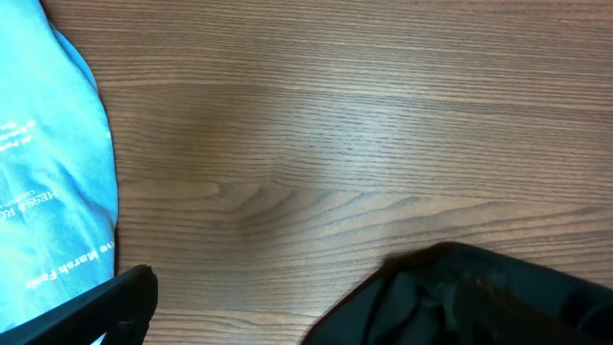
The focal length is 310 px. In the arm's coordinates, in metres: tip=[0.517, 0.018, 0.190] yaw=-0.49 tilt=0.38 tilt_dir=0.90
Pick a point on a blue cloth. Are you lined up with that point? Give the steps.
Blue cloth: pixel (58, 182)
Going straight down, the gripper lands at: (291, 191)
Offset right in the picture ≈ -0.197 m
Offset up in the picture ≈ 0.008 m
Picture right, in the arm's axes = (cos(yaw), sin(yaw)) = (cos(-0.49), sin(-0.49)) = (0.882, -0.471)
Picture up, in the arm's axes = (-sin(yaw), cos(yaw)) = (0.471, 0.882)
Move = offset right × picture right + offset up × picture up = -0.197 × (0.882, -0.471) + 0.008 × (0.471, 0.882) = (-0.170, 0.100) m
Goal = tip + move = (0.517, 0.018) + (-0.170, 0.100) = (0.347, 0.118) m
Distance to move = √((-0.170)² + 0.100²) = 0.197 m
Lined up (within 0.02 m)? 0.197 ≥ 0.02, so no
